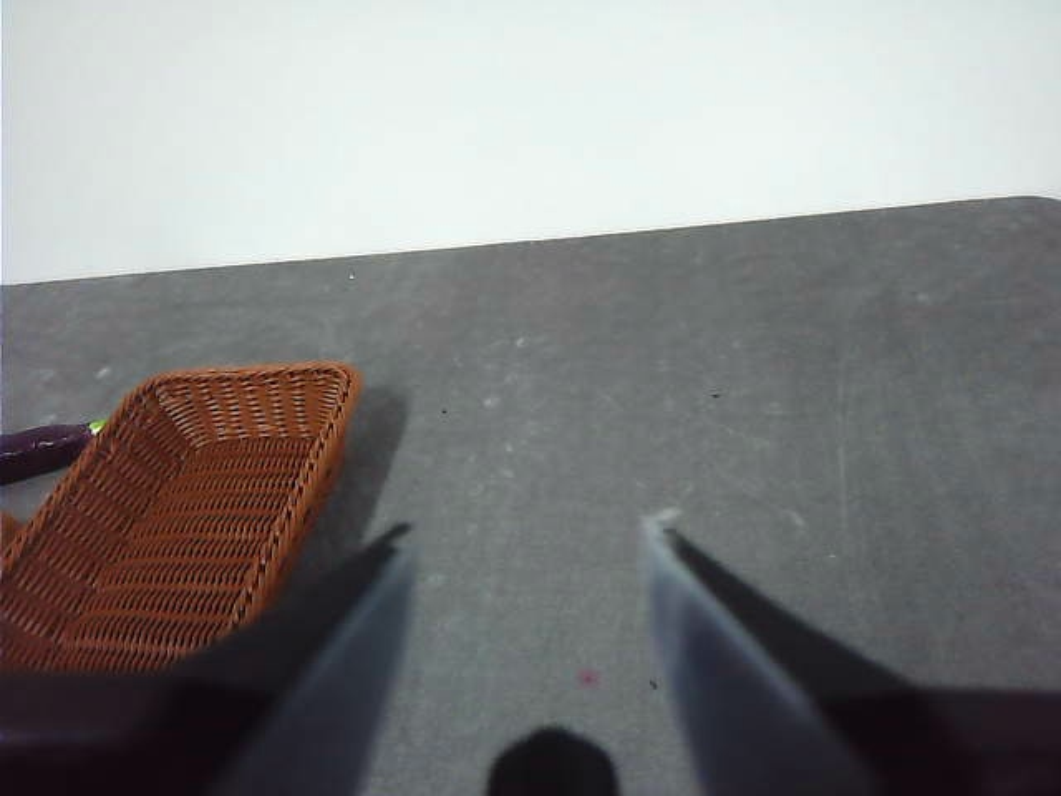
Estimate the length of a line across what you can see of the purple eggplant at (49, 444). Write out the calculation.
Real size ≈ 3.4 cm
Edge pixels: (46, 427), (55, 467)
Size in pixels = √((55 - 46)² + (467 - 427)²) = 41 px
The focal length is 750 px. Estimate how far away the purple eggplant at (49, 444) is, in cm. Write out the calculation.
Depth = focal length × real size / size in pixels = 750 × 3.4 / 41 = 62.2 cm
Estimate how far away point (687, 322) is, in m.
0.667
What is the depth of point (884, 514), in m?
0.480
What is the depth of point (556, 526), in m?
0.507
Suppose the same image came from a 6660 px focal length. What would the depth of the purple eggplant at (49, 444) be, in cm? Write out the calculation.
Depth = focal length × real size / size in pixels = 6660 × 3.4 / 41 = 552.3 cm
